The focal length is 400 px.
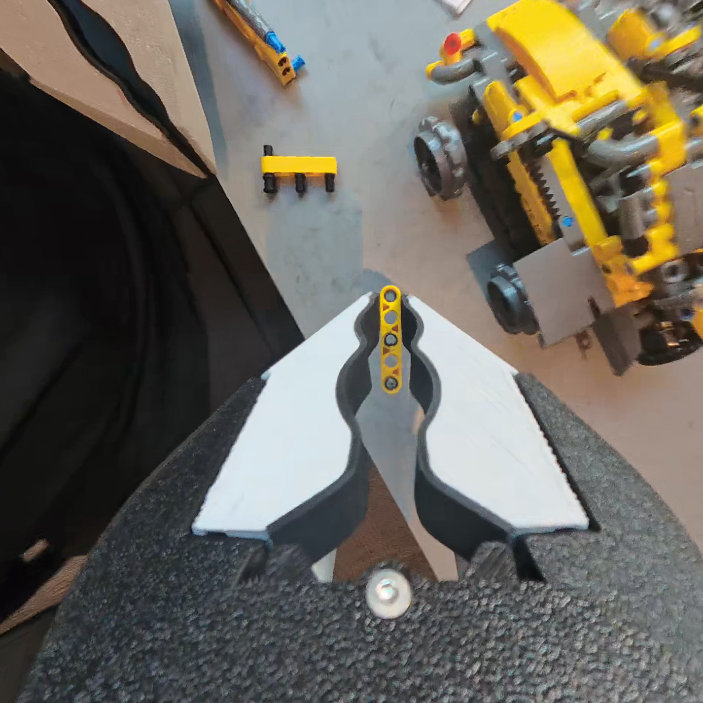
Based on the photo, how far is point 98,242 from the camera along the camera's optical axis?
0.854 ft

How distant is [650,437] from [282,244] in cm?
24.1

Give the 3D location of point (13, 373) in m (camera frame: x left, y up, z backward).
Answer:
(0.173, -0.011, -0.227)

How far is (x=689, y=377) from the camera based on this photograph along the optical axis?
0.213 m

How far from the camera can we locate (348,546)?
0.988m

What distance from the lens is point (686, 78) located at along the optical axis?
0.133m

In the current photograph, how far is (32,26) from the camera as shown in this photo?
14.9 centimetres

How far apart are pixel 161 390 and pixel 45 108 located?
0.637 feet

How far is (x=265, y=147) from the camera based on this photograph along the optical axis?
8.32 inches

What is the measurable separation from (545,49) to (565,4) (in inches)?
1.45

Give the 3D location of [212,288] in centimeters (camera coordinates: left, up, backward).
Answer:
(10.2, 4.9, -31.2)

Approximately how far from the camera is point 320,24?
20.8cm

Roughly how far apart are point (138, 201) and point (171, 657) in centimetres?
30.5

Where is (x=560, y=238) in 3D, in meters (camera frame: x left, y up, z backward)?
(-0.086, 0.047, -0.152)

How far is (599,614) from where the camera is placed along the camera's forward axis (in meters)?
0.048

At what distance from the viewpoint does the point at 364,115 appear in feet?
0.694
